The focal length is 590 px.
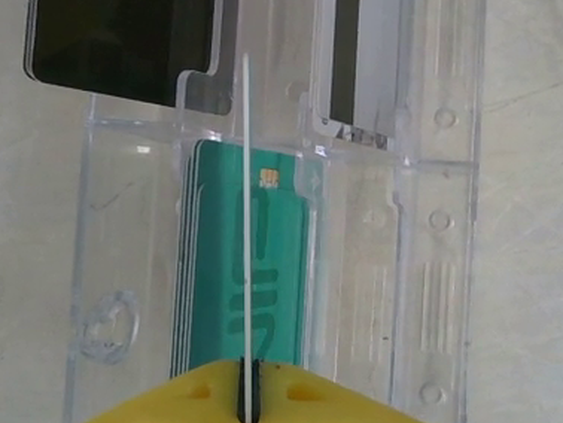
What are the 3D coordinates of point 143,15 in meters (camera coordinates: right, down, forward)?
(-0.032, -0.045, 0.130)

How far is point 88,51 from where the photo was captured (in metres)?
0.123

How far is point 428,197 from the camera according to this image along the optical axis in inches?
8.44

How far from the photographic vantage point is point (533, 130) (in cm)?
21.0

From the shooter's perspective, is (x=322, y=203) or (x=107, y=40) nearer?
(x=107, y=40)

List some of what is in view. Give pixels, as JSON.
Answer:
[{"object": "clear rack", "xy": [443, 115]}, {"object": "thin pale card", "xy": [246, 204]}]

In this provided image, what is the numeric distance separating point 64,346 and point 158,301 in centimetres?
4.4

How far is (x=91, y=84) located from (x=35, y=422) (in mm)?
170

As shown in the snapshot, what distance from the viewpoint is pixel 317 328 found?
22.0cm

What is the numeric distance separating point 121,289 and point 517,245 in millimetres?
149

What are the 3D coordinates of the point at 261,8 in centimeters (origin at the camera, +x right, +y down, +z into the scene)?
(-0.8, -7.8, 21.9)

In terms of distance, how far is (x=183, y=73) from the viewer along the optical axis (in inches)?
5.43

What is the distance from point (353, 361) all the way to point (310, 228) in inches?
3.00

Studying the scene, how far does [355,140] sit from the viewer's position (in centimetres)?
16.5

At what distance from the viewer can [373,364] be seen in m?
0.218

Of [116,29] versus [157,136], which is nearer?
[116,29]

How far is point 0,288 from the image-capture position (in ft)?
0.784
